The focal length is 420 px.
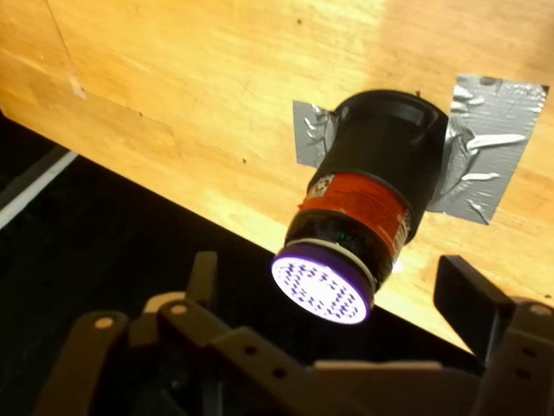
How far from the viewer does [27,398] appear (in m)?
0.707

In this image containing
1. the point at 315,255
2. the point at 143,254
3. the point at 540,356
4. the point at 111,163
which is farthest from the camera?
the point at 143,254

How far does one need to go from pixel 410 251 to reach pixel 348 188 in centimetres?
18.4

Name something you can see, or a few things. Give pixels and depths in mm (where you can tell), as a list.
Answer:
- pale ring (332,245)
- black holder (385,139): 294 mm
- purple cap (321,288): 261 mm
- orange-red label (362,201): 267 mm

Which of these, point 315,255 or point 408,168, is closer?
point 315,255

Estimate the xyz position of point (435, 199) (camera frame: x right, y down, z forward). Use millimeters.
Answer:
(130, -7, 358)

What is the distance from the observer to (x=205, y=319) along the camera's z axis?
110 millimetres

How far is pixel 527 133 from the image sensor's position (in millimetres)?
278

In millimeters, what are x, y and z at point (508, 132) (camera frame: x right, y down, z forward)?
(149, -48, 284)

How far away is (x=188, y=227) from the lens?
90.6cm

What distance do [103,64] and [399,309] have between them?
1.451 feet

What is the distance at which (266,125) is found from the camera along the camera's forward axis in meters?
0.388

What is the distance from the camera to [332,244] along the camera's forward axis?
249 mm

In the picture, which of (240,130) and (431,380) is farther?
(240,130)

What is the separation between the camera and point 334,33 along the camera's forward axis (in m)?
0.286

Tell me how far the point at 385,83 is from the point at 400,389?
0.246 metres

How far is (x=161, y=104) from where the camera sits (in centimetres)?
44.5

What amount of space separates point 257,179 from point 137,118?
0.536 feet
